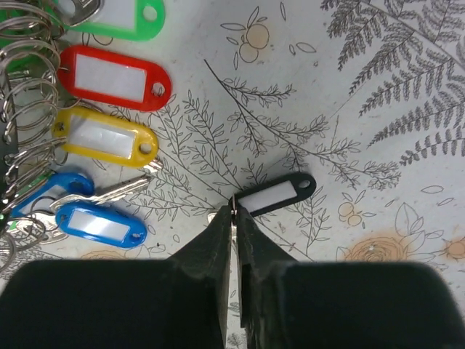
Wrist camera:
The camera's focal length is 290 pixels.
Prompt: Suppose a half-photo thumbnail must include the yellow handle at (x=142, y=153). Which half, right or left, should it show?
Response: left

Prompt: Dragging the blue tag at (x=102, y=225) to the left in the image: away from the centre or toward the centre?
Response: away from the centre

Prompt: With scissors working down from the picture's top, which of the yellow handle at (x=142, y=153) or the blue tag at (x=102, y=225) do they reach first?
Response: the yellow handle

